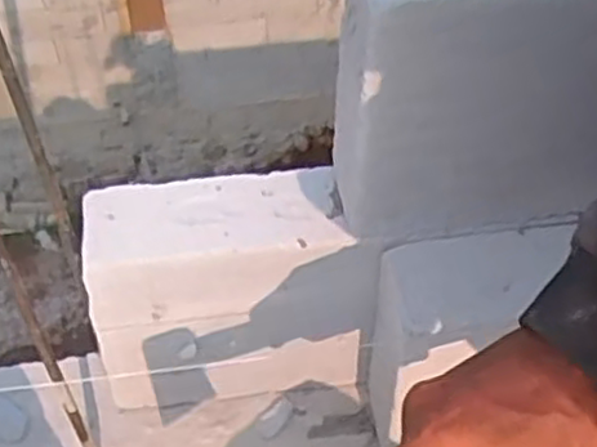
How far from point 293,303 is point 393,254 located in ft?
0.298

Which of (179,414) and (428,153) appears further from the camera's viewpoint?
(179,414)

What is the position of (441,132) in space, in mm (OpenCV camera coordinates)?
(85, -55, 521)

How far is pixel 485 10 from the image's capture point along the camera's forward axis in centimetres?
46.1

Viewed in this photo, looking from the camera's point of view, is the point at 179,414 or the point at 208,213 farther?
the point at 179,414

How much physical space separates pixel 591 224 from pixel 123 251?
32.5 cm

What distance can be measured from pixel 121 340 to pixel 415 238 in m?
0.234

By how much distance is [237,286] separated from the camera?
625mm

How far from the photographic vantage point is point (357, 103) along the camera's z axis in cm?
51.7

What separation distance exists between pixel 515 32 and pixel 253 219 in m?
0.229

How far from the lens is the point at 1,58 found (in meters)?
0.496

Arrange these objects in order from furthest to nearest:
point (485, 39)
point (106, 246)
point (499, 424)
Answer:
1. point (106, 246)
2. point (485, 39)
3. point (499, 424)

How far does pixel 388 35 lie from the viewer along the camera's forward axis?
0.461 m

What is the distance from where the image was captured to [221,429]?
0.721m

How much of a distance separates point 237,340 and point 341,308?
0.276 ft

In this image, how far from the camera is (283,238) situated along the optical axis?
0.601m

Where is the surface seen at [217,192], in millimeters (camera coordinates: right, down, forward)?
(-59, -22, 629)

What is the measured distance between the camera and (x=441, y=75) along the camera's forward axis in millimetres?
487

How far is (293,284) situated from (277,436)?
6.09 inches

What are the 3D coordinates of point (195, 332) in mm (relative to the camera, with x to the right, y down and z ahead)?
(-78, 83, 659)

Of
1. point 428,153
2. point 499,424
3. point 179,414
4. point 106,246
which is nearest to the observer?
point 499,424

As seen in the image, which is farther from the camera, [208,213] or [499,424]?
[208,213]

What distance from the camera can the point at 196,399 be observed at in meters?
0.733
